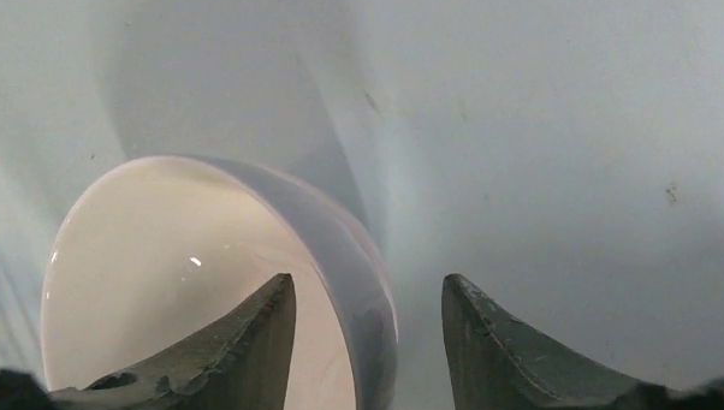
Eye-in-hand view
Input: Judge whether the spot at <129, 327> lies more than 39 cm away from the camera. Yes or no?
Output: no
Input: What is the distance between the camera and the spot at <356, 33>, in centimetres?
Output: That's 20.5 cm.
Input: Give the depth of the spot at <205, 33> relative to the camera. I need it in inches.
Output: Looks like 8.6 in.
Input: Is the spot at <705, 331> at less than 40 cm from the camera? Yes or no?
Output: yes
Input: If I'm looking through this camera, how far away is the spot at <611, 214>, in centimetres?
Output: 19.2 cm, roughly.
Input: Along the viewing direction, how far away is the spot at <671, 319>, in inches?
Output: 7.5 in or so.
